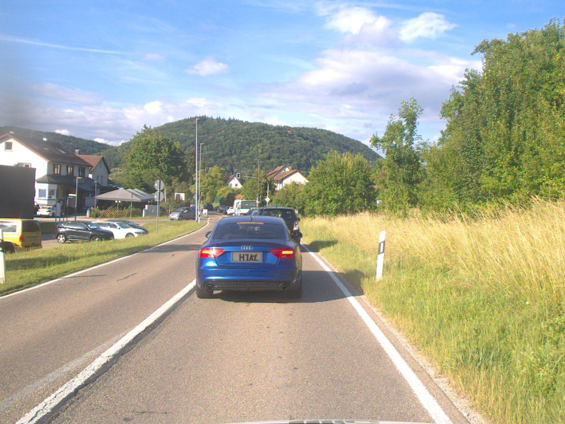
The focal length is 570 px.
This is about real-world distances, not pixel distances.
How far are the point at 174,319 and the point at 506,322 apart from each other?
465 centimetres

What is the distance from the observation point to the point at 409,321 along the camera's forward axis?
25.0 ft

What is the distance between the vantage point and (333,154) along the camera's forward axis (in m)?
53.5

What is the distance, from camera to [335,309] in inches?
349

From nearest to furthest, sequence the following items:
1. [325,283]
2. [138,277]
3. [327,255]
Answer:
[325,283], [138,277], [327,255]

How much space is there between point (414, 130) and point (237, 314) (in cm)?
2477

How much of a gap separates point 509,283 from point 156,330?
5275mm

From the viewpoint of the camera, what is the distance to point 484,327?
6385 mm

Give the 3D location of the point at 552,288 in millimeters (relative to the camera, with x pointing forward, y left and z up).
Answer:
(7627, -3672, -994)

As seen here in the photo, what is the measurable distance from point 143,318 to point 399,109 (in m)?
24.9

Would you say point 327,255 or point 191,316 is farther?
point 327,255

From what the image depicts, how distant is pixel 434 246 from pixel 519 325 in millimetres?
7561

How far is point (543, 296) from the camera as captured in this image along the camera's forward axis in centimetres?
760

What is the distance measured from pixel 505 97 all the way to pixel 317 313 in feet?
43.6

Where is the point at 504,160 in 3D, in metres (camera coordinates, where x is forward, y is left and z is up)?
(16.82, -6.65, 1.47)

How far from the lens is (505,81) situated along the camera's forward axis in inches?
731

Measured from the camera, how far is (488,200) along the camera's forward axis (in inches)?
738

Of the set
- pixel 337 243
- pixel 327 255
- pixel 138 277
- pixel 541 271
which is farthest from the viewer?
pixel 337 243

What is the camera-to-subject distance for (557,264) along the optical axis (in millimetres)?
7493

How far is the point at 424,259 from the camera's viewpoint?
45.2ft

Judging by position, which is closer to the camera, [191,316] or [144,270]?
[191,316]

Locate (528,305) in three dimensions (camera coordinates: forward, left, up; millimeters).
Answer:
(7912, -3460, -1252)

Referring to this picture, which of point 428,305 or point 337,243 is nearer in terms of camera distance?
point 428,305
